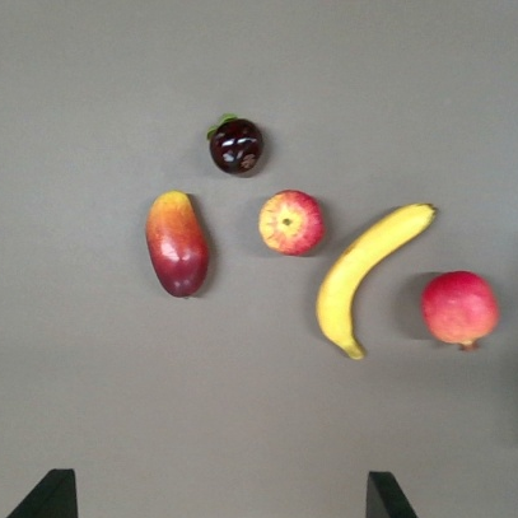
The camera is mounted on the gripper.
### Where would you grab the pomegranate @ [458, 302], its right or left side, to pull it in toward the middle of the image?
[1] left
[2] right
[1] left

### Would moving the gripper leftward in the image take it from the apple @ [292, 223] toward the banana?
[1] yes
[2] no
[2] no

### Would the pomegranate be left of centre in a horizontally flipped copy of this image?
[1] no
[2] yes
[2] yes

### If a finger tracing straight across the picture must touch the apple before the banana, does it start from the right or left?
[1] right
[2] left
[2] left

